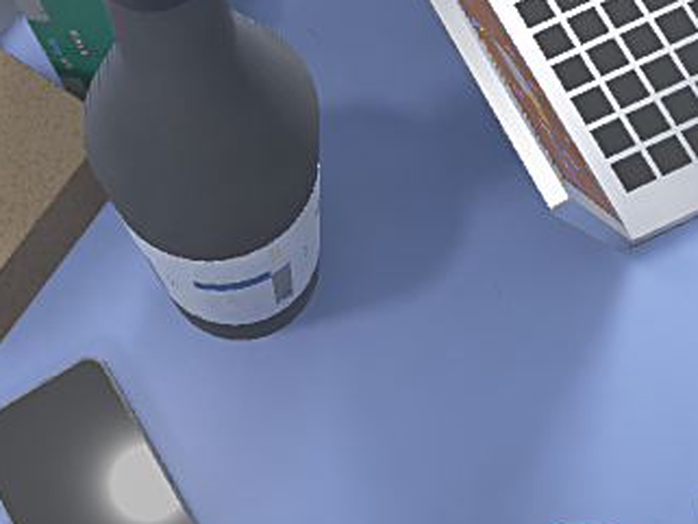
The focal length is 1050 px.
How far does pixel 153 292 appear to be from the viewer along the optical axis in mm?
504

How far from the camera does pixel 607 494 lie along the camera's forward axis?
0.49m

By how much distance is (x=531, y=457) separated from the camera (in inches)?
19.29

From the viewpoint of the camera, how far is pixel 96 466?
474 millimetres

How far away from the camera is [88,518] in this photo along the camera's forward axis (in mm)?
468

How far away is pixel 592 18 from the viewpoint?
53.2 cm

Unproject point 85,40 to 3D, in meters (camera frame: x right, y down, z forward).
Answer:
(-0.115, -0.097, 0.446)

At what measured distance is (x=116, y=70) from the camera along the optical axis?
0.933ft

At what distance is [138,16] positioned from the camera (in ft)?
0.77

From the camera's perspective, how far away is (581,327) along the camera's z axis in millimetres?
506
